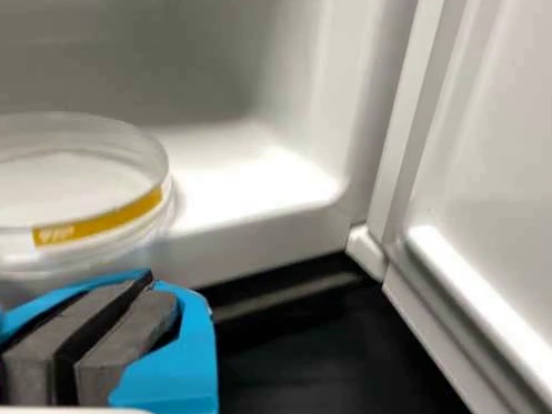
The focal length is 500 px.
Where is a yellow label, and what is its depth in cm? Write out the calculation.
Pixel: (50, 235)
Edge pixels: (33, 241), (161, 199)
Size in pixels = sqrt((161 - 33)^2 + (241 - 199)^2) = 135 px
Real size: about 5.0 cm
Distance from the camera = focal length * real size / size in pixels = 500 * 5.0 / 135 = 18.5 cm
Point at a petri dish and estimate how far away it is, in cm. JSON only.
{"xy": [47, 192], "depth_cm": 22.9}
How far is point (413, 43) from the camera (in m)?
0.203
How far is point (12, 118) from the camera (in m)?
0.241
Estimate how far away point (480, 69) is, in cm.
17.7
